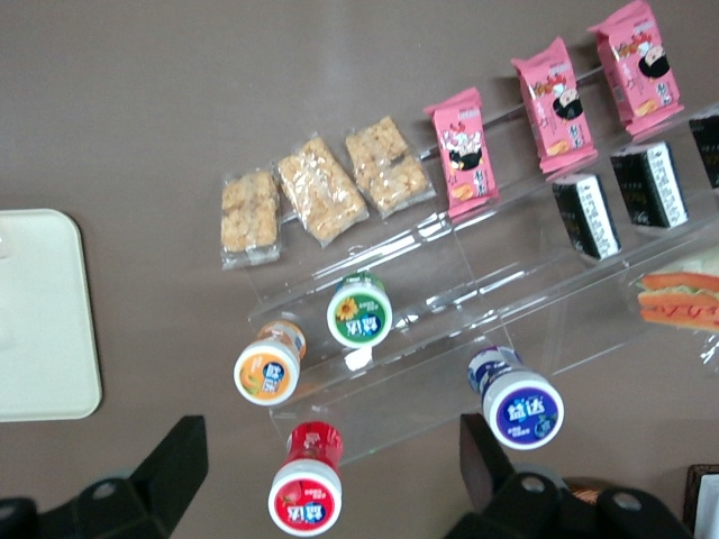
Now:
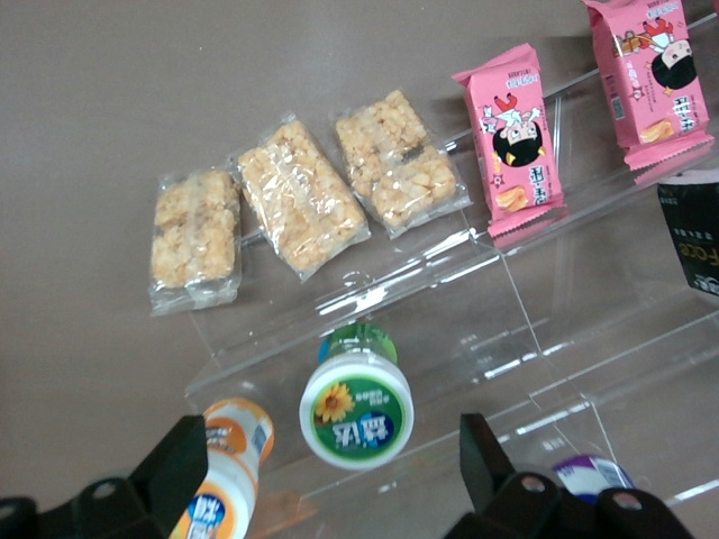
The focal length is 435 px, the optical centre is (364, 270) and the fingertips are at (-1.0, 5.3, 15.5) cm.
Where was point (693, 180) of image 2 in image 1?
[567, 181]
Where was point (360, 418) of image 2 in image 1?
[361, 317]
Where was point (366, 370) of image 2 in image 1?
[364, 290]
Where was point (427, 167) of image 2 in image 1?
[406, 170]
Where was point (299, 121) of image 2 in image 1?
[320, 138]
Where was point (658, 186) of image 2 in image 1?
[552, 184]
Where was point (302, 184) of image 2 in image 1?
[323, 181]
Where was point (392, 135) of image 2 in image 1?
[384, 148]
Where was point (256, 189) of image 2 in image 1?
[291, 184]
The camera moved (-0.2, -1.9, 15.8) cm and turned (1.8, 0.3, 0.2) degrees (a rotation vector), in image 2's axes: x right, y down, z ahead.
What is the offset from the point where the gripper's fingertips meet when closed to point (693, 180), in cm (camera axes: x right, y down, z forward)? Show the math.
In image 1: (567, 181)
Lens distortion: small
Corrected for the turn = (567, 181) rotated by (-1.8, -0.3, -0.2) degrees = (563, 195)
Parallax in x = 563 - 693 = -130 px
Pixels from centre = 563 - 364 = 199 px
Depth = (focal length * move right - pixels from centre * move ahead) / parallax = (435 * (-0.2) - 199 * 15.8) / (-130) = (-87 - 3144.2) / (-130) = -3231.2 / (-130) = 24.9 cm
Right of the camera ~ 19.2 cm
Down from the camera ~ -5.2 cm
From the fingertips = (right, down, depth) - fingertips = (19.2, -5.2, 24.9) - (-1.0, 5.3, 15.5) = (20.2, -10.5, 9.4) cm
If I closed now, would that point be between the fingertips? no
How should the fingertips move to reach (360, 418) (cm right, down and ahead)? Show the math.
In image 1: (361, 317)
Lens distortion: small
Corrected for the turn = (361, 317) rotated by (-1.8, -0.3, -0.2) degrees = (359, 331)
Parallax in y = 331 - 418 = -87 px
Pixels from centre = 331 - 270 = 61 px
Depth = (focal length * move down - pixels from centre * move ahead) / parallax = (435 * (-1.9) - 61 * 15.8) / (-87) = (-826.5 - 963.8) / (-87) = -1790.3 / (-87) = 20.6 cm
Right of the camera = (x - centre x) * depth / focal length = (360 - 364) * 20.6 / 435 = -0.2 cm
Down from the camera = (y - centre y) * depth / focal length = (418 - 270) * 20.6 / 435 = 7.0 cm
From the fingertips = (right, down, depth) - fingertips = (-0.2, 7.0, 20.6) - (-1.0, 5.3, 15.5) = (0.8, 1.7, 5.1) cm
If I closed now, would that point be between the fingertips? no
